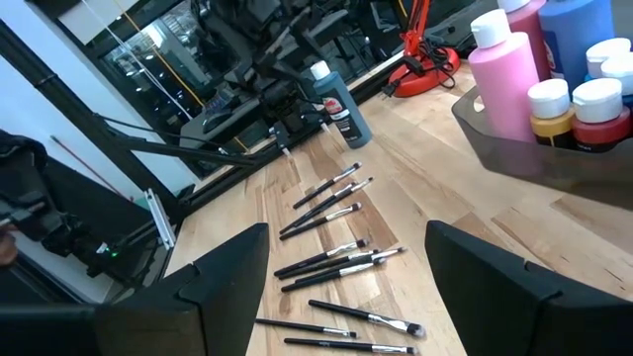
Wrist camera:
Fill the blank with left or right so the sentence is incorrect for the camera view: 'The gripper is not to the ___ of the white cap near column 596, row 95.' left
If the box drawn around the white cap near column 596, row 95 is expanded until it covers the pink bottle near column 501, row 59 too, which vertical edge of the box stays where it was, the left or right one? right
